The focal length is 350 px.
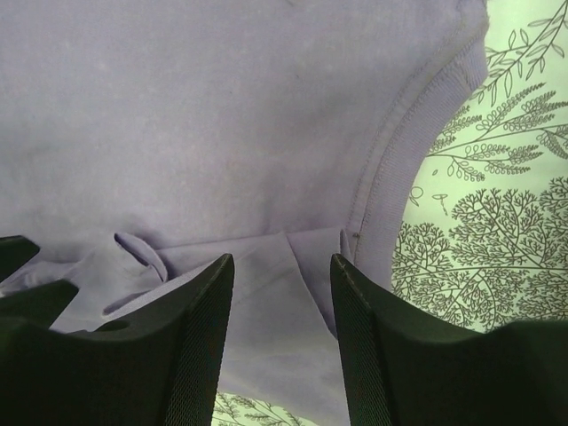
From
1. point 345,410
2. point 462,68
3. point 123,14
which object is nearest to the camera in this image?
point 462,68

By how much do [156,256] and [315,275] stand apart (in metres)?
0.091

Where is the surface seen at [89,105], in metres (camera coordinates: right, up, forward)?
(-0.105, 0.060, 0.186)

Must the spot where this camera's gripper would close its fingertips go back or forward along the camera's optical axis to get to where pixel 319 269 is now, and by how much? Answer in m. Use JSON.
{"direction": "forward", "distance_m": 0.029}

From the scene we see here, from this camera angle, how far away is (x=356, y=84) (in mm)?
155

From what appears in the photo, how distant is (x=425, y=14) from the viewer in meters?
0.141

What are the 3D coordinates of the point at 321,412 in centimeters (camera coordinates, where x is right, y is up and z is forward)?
(2.3, -11.9, 21.1)

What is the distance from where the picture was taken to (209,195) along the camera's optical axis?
0.189 m

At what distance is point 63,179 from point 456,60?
217 millimetres

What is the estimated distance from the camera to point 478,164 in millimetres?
156

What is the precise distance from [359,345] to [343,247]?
3.31 inches

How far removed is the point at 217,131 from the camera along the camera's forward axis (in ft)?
0.576

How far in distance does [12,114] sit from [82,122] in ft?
0.152

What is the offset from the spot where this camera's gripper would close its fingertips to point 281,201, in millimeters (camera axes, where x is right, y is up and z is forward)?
(0, 27, 31)

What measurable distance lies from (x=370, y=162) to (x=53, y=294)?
0.519 ft

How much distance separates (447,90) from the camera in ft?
0.462

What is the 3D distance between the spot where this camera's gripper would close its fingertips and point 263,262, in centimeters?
3.5

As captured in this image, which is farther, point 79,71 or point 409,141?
point 79,71

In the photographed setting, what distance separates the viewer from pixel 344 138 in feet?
0.537

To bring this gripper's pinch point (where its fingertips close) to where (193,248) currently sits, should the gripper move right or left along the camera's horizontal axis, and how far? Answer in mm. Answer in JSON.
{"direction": "left", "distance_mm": 50}

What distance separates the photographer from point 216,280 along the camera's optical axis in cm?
11.3

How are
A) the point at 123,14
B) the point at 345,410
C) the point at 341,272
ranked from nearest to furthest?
1. the point at 341,272
2. the point at 123,14
3. the point at 345,410

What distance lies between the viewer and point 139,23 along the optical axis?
0.166 metres

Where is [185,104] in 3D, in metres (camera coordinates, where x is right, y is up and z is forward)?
(-0.050, 0.057, 0.174)

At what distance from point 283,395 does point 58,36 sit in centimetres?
23.6

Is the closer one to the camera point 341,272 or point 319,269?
point 341,272
